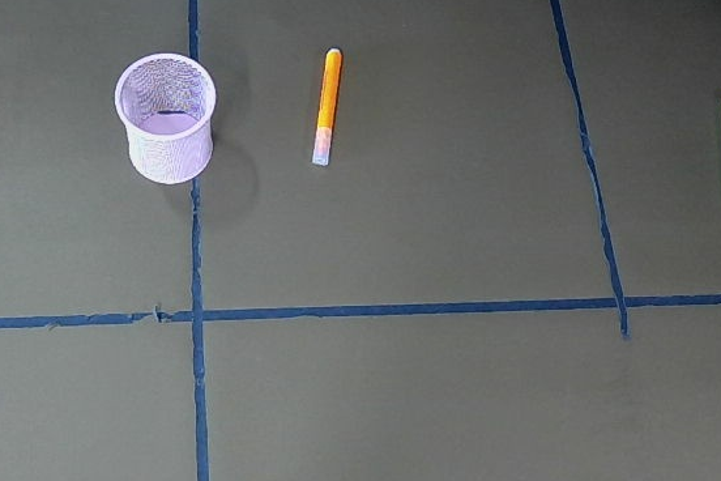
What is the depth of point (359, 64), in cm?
95.8
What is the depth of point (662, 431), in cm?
80.9
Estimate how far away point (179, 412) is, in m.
0.800
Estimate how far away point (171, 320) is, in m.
0.837
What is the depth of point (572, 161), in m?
0.925
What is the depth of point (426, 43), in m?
0.970
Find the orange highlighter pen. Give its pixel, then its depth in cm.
(332, 66), 94.8 cm
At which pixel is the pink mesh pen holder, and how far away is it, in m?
(165, 101), 0.911 m
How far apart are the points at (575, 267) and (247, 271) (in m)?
0.319
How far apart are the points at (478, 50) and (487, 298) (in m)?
0.284
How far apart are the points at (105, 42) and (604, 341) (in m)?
0.584
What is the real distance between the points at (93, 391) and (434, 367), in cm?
30.9
